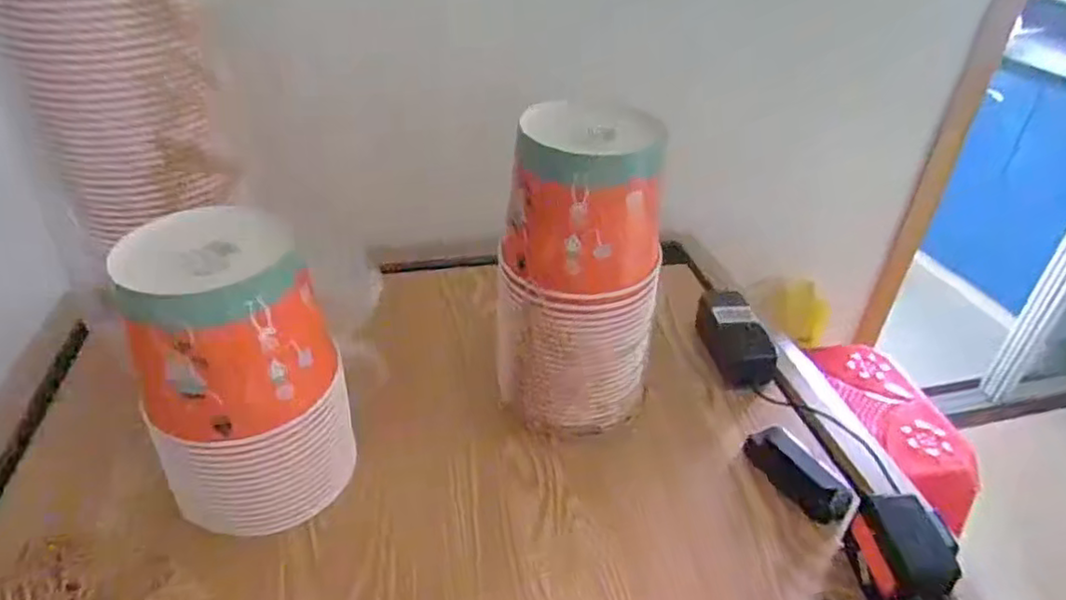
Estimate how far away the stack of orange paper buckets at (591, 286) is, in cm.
64.6
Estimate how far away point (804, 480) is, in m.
0.642
